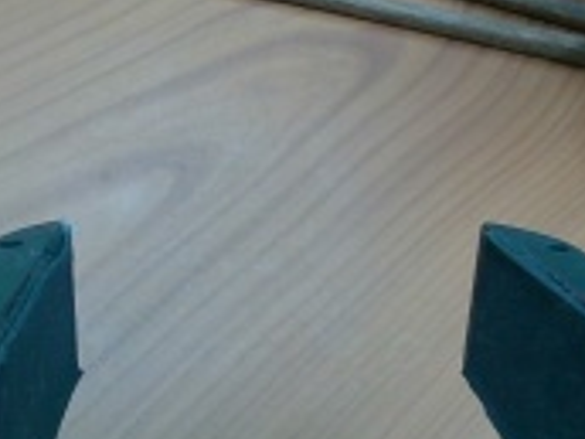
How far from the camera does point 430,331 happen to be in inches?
7.08

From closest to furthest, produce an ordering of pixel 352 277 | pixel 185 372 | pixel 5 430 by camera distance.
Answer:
pixel 5 430 → pixel 185 372 → pixel 352 277

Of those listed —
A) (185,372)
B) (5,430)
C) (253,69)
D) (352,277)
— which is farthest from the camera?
(253,69)

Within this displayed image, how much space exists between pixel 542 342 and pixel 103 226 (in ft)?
0.378

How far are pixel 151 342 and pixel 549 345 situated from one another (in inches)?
3.83

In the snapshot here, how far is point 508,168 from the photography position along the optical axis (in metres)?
0.213

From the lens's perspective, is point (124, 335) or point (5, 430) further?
point (124, 335)

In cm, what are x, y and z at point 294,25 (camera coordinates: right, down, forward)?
(0.0, -5.8, 22.6)

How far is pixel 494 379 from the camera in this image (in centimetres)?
10.1

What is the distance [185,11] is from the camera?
0.724 ft

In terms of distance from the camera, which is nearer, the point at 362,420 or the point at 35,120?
the point at 362,420

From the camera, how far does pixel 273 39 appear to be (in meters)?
0.222

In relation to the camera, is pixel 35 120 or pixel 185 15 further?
pixel 185 15

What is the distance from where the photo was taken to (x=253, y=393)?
0.162 metres

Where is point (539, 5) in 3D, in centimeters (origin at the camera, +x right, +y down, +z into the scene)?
(7.8, -6.9, 25.0)

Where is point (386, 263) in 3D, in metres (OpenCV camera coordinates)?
(0.023, 0.011, 0.187)

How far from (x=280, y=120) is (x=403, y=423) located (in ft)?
0.285

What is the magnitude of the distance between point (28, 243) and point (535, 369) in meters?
0.064

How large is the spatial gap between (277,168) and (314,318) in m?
0.043

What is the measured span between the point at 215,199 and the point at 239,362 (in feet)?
0.144

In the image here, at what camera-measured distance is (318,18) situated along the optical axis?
230mm

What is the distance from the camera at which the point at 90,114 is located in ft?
0.634

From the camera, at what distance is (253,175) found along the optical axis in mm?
193
